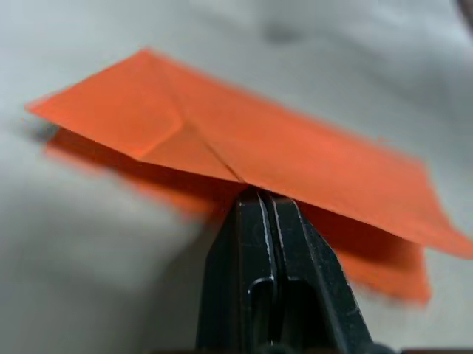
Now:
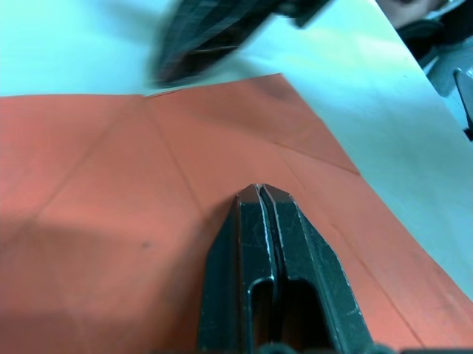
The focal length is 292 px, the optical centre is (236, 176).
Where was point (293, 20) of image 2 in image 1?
out of view
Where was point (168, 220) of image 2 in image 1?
[288, 60]
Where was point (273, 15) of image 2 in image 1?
out of view
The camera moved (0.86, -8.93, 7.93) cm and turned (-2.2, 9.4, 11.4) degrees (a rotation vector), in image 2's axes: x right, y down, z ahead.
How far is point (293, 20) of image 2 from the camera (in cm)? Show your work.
Same point in image 1: out of view, so can't triangulate
Depth by eye ≈ 12.8 cm
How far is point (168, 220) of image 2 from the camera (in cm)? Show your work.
Same point in image 1: (288, 60)
Lens distortion: small
Corrected for the turn = (288, 60) rotated by (2.2, -9.4, -11.4) degrees = (215, 45)
Parallax in y = 45 - 220 = -175 px
Pixels from centre = 45 - 176 = -131 px
Depth = (focal length × move down - pixels from centre × move ahead) / parallax = (292 × (-8.93) - (-131) × 7.93) / (-175) = (-2607.56 - (-1038.83)) / (-175) = -1568.73 / (-175) = 9.0 cm
